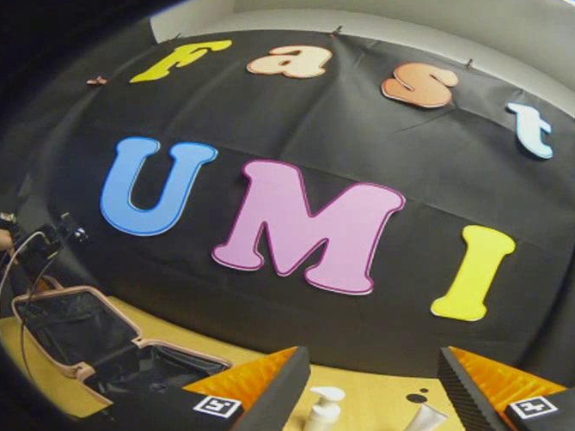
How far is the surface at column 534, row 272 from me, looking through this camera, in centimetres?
Approx. 44.4 centimetres
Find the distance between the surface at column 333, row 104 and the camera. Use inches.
Approx. 21.6 inches
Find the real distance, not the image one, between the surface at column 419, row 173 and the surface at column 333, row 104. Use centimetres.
Approx. 27.1 centimetres
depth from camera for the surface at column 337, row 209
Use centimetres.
Approx. 53.3 centimetres
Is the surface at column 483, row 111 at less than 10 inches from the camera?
No
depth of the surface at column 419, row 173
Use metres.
Approx. 0.510 metres
